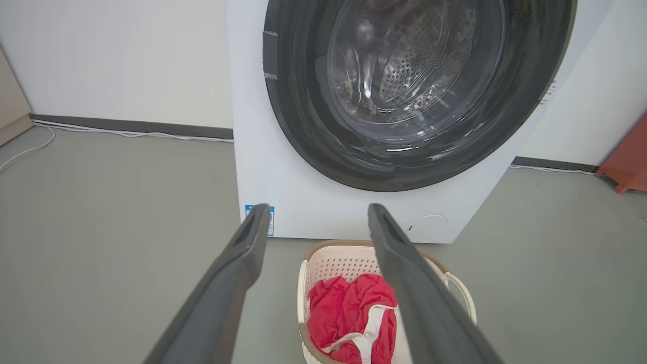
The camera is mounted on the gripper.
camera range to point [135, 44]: 95.8 centimeters.
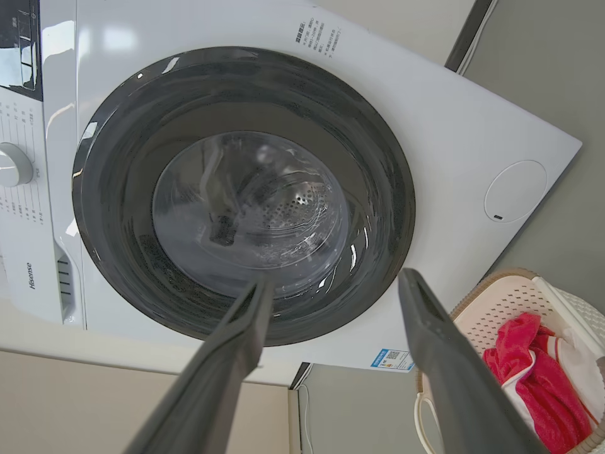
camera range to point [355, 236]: 52.7 centimeters.
